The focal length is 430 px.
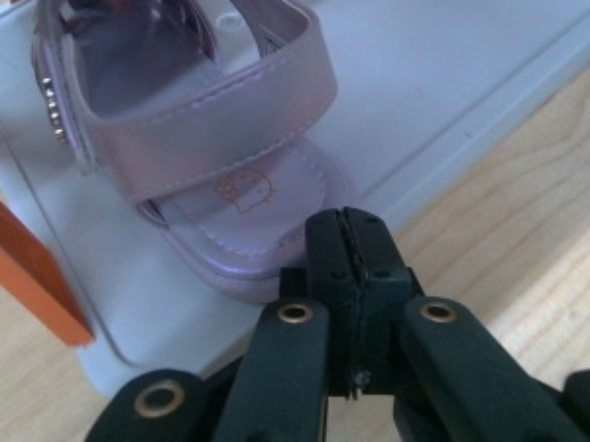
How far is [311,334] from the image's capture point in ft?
0.20

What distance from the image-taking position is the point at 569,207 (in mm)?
130

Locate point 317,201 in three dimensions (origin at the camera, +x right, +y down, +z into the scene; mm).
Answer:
(6, -6, 120)

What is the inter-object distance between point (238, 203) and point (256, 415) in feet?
0.26

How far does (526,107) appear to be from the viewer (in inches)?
5.78

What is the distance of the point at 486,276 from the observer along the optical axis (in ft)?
0.41

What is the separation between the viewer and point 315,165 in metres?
0.13

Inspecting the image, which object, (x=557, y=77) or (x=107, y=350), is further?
(x=557, y=77)

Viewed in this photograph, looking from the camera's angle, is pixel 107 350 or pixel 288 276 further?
pixel 107 350

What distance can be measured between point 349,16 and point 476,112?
0.248ft

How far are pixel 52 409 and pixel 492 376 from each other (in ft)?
0.42

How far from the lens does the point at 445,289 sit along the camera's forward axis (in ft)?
0.41

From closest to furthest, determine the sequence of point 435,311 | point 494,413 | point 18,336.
point 494,413 → point 435,311 → point 18,336

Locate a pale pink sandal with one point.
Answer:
(215, 150)

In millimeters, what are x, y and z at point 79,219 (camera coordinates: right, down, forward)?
(-77, -1, 153)

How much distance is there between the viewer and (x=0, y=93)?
204 millimetres

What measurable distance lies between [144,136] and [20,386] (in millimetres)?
107

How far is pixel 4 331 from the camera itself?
5.73 inches
